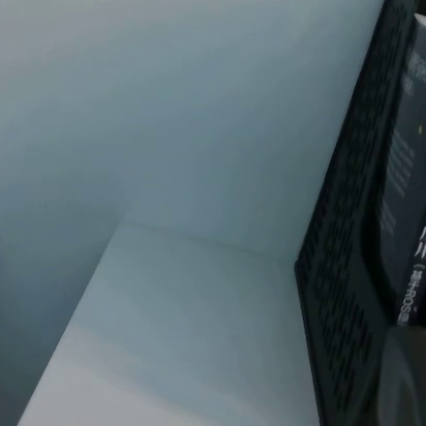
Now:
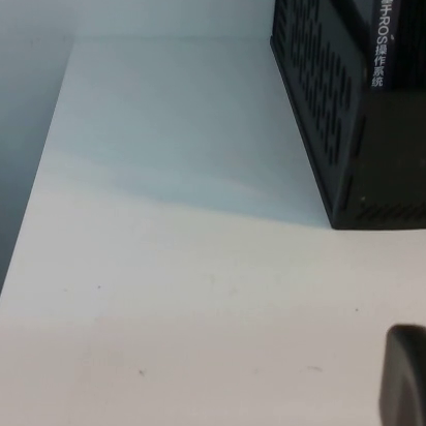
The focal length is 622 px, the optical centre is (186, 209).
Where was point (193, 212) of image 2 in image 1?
[197, 423]
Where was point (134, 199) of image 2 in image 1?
[143, 394]
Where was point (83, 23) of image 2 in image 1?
[131, 209]
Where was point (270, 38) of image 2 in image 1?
[295, 262]
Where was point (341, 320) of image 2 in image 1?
out of view
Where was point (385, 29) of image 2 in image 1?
[410, 300]
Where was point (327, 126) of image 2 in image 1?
[340, 370]
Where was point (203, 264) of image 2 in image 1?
out of view
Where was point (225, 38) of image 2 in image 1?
[255, 252]
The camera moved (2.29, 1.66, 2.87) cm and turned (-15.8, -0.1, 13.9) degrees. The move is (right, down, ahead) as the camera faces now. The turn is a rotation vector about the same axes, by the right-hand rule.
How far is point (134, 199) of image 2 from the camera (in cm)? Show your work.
In image 1: (143, 394)
Lens distortion: small
With the camera's turn undone = (143, 394) rotated by (15.8, 0.1, -13.9) degrees = (169, 223)
Shift in x = 169 - 134 = 35 px
Pixels from centre = 169 - 186 = -17 px
Depth = (focal length × move right - pixels from centre × move ahead) / shift = (622 × 2.29 - (-17) × 2.87) / 35 = (1424.38 - (-48.79)) / 35 = 1473.17 / 35 = 42.1 cm
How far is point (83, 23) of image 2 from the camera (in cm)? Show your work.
In image 1: (131, 209)
Lens distortion: small
With the camera's turn undone = (131, 209) rotated by (15.8, 0.1, -13.9) degrees = (110, 49)
Shift in x = 110 - 83 = 27 px
Pixels from centre = 110 - 186 = -76 px
Depth = (focal length × move right - pixels from centre × move ahead) / shift = (622 × 2.29 - (-76) × 2.87) / 27 = (1424.38 - (-218.12)) / 27 = 1642.5 / 27 = 60.8 cm
